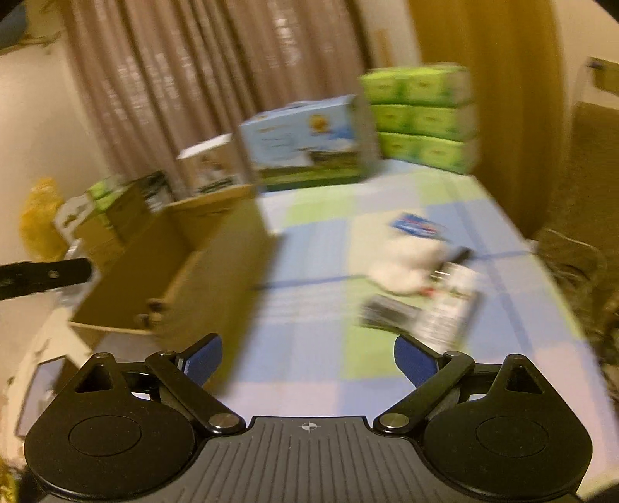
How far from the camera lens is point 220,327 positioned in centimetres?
37.1

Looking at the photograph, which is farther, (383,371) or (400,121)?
(400,121)

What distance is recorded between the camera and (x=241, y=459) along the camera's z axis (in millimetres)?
46

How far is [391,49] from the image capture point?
0.777 m

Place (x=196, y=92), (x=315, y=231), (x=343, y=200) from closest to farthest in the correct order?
1. (x=315, y=231)
2. (x=343, y=200)
3. (x=196, y=92)

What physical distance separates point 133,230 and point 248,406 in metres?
1.276

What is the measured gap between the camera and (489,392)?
6.1cm

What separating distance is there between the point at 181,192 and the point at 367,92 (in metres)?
1.412

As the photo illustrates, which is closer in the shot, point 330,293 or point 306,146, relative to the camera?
point 330,293

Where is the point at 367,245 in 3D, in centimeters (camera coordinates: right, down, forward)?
(10.2, -3.8, 48.9)

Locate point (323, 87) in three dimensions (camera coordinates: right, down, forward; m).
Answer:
(0.082, -0.953, 1.316)

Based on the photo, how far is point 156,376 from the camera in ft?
0.244

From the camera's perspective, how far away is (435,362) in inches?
3.62

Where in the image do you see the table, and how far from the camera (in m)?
(310, 240), 0.546 m

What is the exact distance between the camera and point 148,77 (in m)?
1.250

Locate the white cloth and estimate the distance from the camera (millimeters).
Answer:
[402, 267], 381 millimeters

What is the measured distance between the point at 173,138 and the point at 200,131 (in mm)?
172

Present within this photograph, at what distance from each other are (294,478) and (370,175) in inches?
28.51

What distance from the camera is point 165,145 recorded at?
1.494 m
